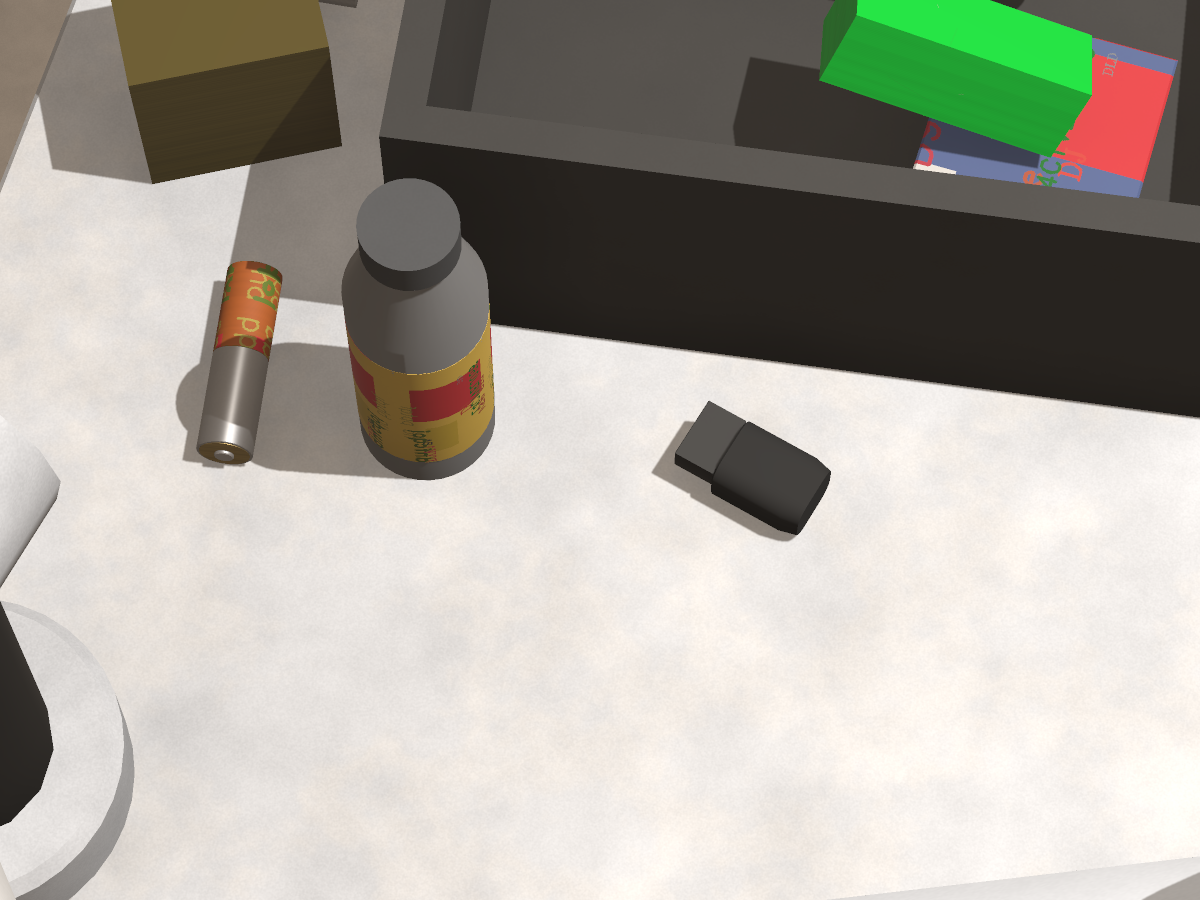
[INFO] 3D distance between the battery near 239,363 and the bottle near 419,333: 11.0 centimeters
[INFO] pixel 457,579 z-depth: 108.8 centimeters
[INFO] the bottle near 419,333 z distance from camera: 100.6 centimeters
